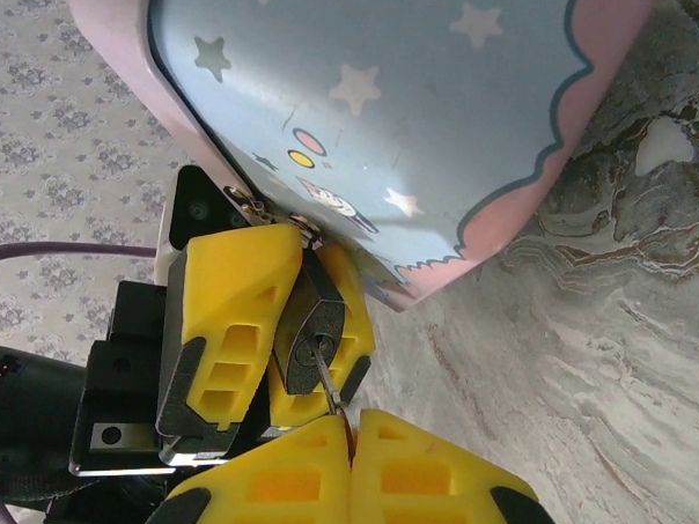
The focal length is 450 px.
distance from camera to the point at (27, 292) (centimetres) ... 62.9
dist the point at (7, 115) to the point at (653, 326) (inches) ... 31.8
